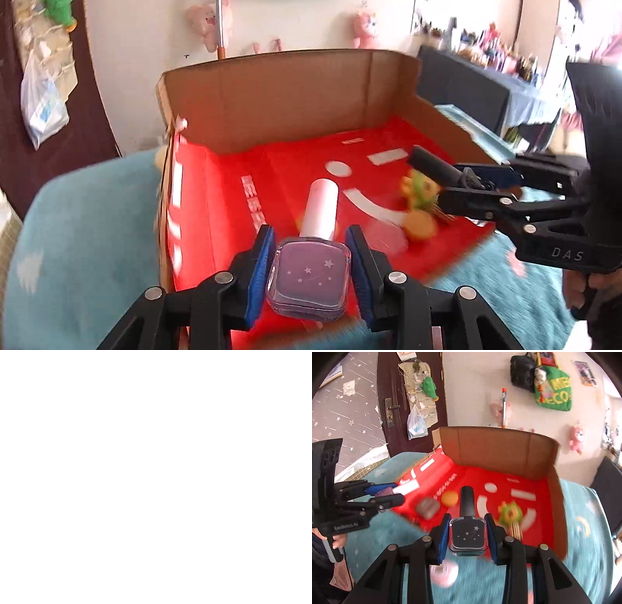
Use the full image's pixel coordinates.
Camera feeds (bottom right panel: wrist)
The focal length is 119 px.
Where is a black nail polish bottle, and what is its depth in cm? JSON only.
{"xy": [468, 535], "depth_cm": 9.3}
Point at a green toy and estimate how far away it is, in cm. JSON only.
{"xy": [510, 512], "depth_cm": 19.9}
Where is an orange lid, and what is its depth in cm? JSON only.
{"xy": [449, 498], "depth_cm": 25.6}
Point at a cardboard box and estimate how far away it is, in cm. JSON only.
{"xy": [498, 445], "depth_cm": 30.7}
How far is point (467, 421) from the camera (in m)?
1.18
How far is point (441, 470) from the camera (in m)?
0.36
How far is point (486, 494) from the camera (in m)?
0.28
